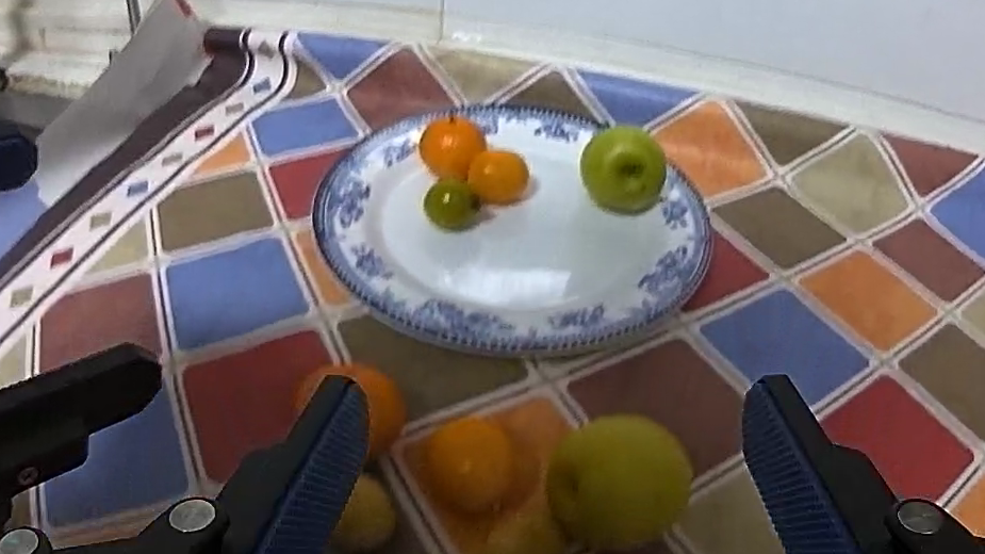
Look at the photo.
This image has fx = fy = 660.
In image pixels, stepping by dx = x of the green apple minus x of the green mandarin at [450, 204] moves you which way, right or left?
right
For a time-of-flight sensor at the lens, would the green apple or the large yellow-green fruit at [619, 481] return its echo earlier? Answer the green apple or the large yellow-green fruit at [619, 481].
the large yellow-green fruit
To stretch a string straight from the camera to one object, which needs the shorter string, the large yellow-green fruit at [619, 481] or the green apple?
the large yellow-green fruit
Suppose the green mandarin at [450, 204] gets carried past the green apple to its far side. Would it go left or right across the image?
right
